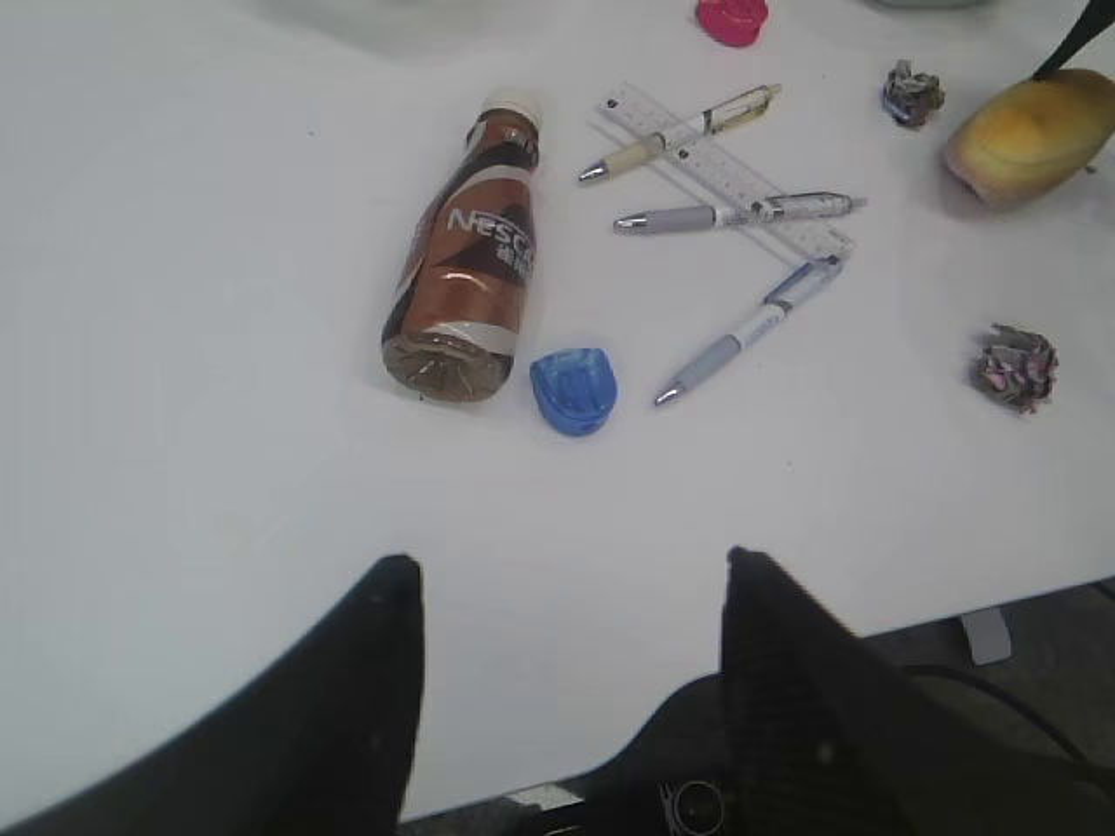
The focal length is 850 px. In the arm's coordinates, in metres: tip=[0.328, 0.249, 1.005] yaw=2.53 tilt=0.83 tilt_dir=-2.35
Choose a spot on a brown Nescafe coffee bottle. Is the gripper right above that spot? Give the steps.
Brown Nescafe coffee bottle: at (450, 330)
Going straight down, the gripper lands at: (451, 733)
Gap right in the picture ~ -0.014 m
Gap up in the picture ~ 0.150 m
Picture right, in the arm's axes = (cos(yaw), sin(yaw)) = (cos(2.53), sin(2.53)) = (-0.819, 0.574)
Picture up, in the arm's axes = (-sin(yaw), cos(yaw)) = (-0.574, -0.819)
Move = gap right * picture right + gap up * picture up = -0.014 * (-0.819, 0.574) + 0.150 * (-0.574, -0.819) = (-0.075, -0.131) m
Goal = tip + move = (0.328, 0.249) + (-0.075, -0.131) = (0.253, 0.118) m
Distance to move = sqrt((-0.075)**2 + (-0.131)**2) = 0.151 m
Lined up (within 0.02 m)? 0.151 >= 0.02, so no
